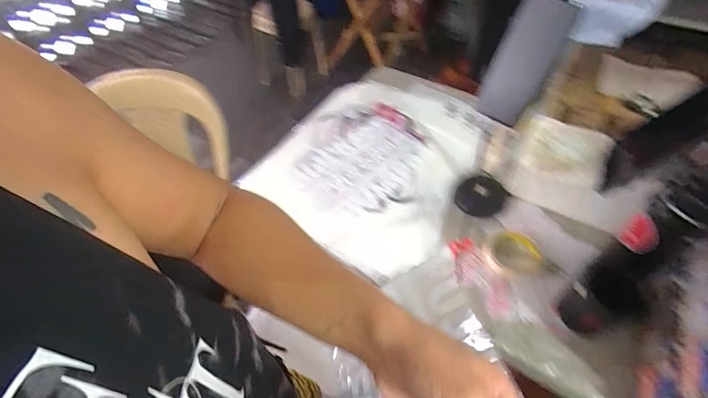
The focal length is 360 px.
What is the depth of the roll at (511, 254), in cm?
64.7
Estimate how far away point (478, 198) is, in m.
0.700
